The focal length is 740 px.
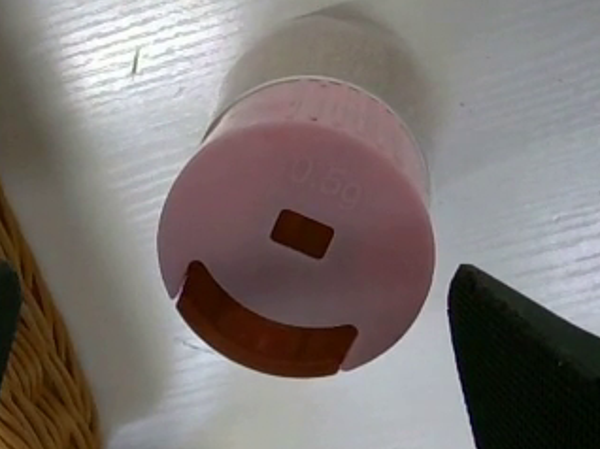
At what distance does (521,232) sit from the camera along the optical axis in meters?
0.229

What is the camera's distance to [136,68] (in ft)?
0.729

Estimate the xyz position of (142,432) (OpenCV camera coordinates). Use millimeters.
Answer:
(-57, 75, 268)

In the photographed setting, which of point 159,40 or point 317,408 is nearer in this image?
point 159,40

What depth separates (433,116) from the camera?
0.718ft

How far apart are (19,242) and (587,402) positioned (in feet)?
0.644

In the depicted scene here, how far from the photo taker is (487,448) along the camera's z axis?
125 millimetres

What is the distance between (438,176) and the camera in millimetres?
225

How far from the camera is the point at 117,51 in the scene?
22.1 cm

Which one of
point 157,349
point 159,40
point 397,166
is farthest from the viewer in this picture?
point 157,349

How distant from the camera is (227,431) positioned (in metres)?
0.264

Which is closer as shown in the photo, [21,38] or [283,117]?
[283,117]

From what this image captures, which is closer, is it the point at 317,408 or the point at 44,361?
the point at 44,361

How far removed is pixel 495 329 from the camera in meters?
0.120

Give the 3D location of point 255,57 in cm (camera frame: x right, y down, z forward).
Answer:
(-1.3, -5.0, 21.8)

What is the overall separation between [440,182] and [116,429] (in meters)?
0.146

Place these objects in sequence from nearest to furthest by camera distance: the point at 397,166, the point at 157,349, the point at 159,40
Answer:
1. the point at 397,166
2. the point at 159,40
3. the point at 157,349

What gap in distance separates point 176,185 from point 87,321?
5.85 inches

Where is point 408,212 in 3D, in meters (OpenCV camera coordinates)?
(0.017, -0.002, 0.118)

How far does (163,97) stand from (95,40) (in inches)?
1.06

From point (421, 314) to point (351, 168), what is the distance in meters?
0.134

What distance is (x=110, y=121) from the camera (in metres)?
0.229

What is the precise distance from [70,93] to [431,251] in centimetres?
14.8
